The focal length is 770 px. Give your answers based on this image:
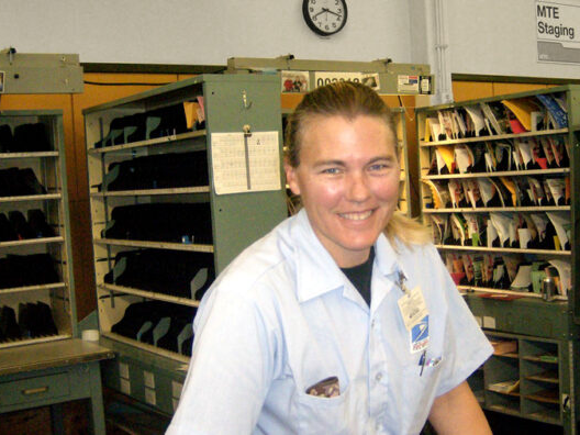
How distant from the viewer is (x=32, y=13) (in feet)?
19.2

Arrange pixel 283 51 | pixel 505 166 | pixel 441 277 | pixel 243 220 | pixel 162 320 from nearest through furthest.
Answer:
pixel 441 277
pixel 243 220
pixel 162 320
pixel 505 166
pixel 283 51

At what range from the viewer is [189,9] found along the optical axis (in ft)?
21.2

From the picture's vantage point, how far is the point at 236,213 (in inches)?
157

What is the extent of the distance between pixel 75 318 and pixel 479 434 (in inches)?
160

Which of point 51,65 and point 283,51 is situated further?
point 283,51

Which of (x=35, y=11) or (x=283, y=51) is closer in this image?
(x=35, y=11)

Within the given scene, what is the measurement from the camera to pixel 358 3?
293 inches

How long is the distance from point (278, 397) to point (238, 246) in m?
2.60

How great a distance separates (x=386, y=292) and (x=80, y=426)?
479cm

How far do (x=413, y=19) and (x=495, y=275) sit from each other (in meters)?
3.01

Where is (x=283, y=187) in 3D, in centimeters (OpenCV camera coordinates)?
(-3, -16, 409)

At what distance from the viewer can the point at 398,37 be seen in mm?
7649

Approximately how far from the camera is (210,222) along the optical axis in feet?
13.8

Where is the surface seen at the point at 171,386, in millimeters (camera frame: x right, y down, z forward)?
(-675, 966, 4470)

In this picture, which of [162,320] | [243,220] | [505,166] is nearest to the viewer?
[243,220]

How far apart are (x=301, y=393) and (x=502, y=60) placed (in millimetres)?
7578

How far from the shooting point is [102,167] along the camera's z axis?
221 inches

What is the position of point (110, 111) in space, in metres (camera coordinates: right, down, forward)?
(-1.27, -0.75, 5.55)

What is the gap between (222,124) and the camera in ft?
12.9

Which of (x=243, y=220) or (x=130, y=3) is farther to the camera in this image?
(x=130, y=3)

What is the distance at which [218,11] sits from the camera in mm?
6575

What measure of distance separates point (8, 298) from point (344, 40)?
3.83 metres
